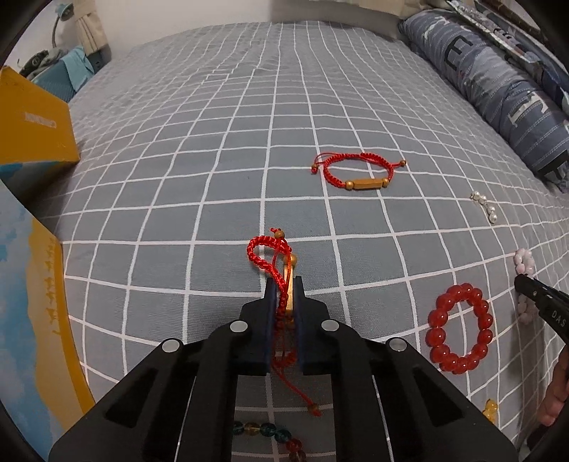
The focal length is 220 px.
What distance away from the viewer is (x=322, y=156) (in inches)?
7.92

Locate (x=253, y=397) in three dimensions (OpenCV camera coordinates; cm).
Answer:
(-1.7, 9.5, 10.0)

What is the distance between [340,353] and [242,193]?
14.4cm

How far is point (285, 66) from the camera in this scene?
15.01 inches

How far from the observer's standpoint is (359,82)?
1.157ft

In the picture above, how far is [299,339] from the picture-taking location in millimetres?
69

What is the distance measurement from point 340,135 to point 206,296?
211 millimetres

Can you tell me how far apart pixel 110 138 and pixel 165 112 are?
0.340ft

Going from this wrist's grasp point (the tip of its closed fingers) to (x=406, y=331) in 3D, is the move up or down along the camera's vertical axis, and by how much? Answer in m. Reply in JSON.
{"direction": "down", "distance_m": 0.030}

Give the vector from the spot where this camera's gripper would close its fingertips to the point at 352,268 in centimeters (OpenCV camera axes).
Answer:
(4.7, -1.2, 0.9)

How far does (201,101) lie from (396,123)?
29.8 cm

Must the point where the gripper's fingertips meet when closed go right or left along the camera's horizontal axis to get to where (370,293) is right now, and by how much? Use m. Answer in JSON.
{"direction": "right", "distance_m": 0.056}

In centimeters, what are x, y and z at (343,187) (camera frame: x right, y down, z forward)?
(5.1, -3.8, 17.7)

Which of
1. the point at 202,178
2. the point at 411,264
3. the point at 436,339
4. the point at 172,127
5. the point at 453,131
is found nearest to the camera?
the point at 436,339

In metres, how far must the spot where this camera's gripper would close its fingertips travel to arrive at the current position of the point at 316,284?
0.022

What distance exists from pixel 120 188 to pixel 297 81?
337 millimetres

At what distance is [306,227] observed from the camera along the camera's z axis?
155 millimetres

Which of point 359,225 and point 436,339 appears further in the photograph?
point 359,225

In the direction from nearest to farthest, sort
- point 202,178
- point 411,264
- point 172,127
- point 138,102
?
point 411,264 < point 202,178 < point 172,127 < point 138,102

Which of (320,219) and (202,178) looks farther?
(202,178)

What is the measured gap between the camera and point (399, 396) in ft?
0.135

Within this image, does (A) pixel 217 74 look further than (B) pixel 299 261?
Yes

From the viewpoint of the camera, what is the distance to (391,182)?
185 mm

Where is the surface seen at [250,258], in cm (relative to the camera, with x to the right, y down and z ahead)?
(-2.0, 1.6, 13.6)

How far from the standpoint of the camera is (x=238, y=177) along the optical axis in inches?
7.22

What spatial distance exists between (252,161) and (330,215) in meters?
0.091

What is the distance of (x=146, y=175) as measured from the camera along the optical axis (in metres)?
0.188
